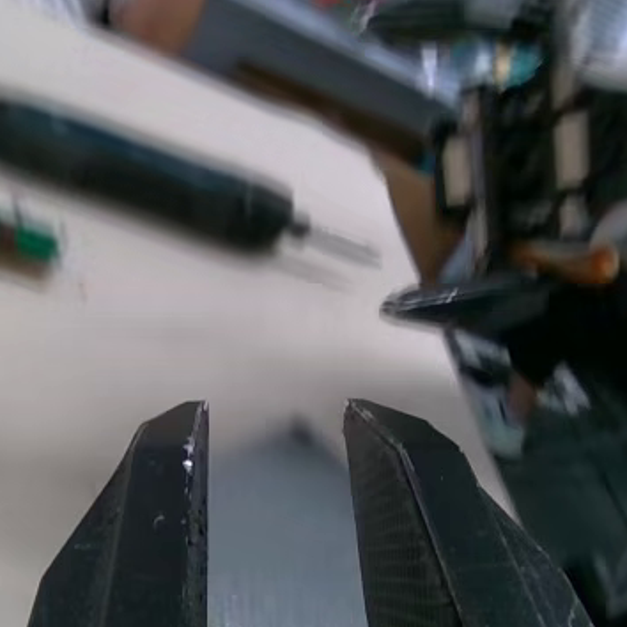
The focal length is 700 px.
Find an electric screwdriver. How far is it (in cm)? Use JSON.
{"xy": [247, 213], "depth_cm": 37.6}
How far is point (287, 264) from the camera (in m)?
0.389
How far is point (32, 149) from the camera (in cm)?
33.7
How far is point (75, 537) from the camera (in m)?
0.071
